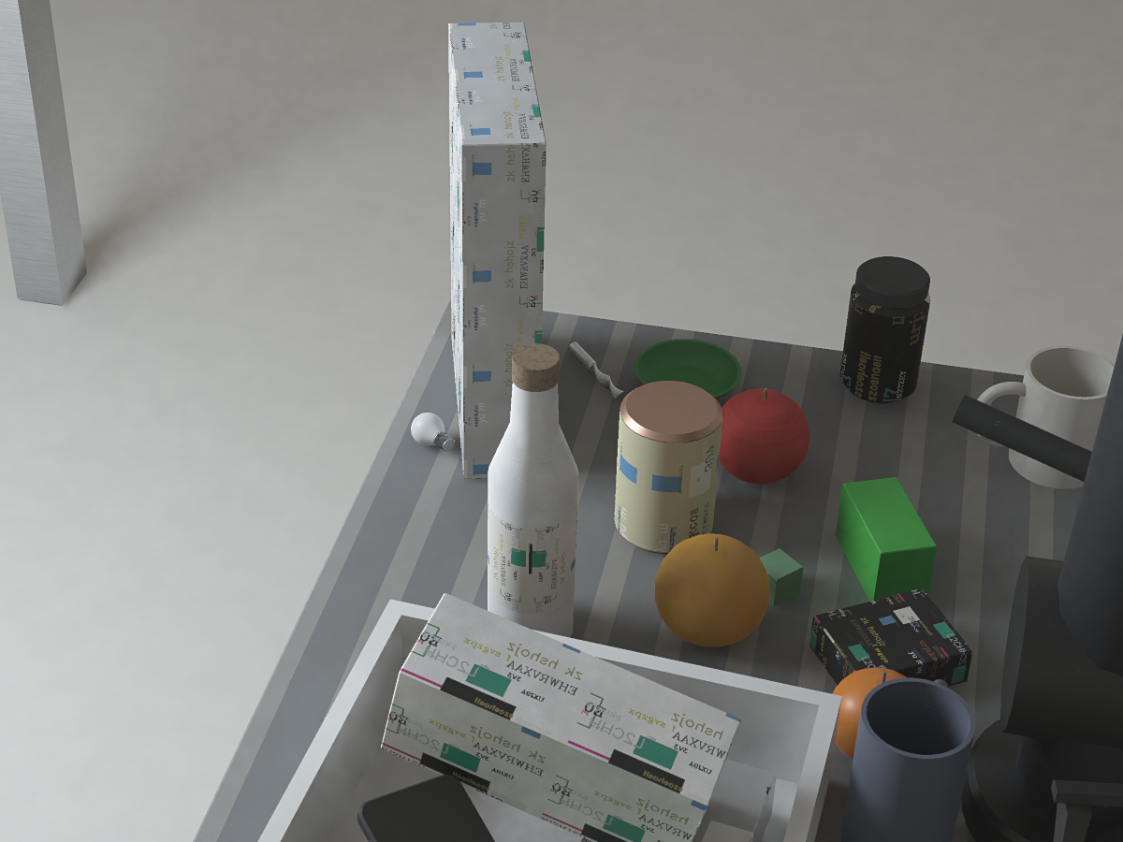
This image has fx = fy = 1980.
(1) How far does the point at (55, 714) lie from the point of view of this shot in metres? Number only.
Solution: 2.20
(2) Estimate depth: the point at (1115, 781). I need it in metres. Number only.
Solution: 1.19
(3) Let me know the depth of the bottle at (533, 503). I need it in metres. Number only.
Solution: 1.29
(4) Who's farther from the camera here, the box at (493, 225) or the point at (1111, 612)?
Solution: box at (493, 225)
